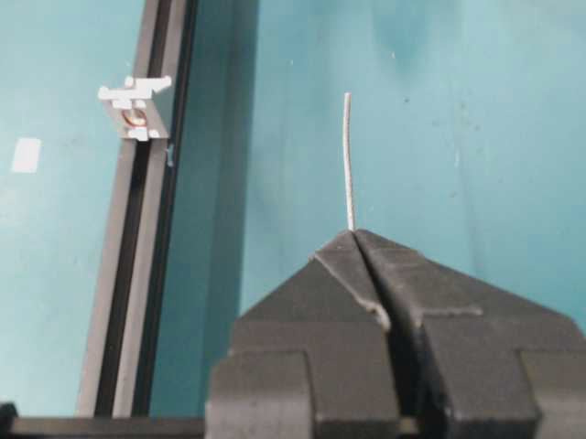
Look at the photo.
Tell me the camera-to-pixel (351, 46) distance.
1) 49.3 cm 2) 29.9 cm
2) 29.9 cm
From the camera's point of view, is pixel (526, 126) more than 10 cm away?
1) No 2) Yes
2) Yes
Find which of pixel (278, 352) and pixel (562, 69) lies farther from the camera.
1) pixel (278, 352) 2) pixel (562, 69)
2) pixel (562, 69)
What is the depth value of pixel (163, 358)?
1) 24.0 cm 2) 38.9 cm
1) 24.0 cm
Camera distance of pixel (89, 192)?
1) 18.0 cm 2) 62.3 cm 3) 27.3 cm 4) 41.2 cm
3) 27.3 cm
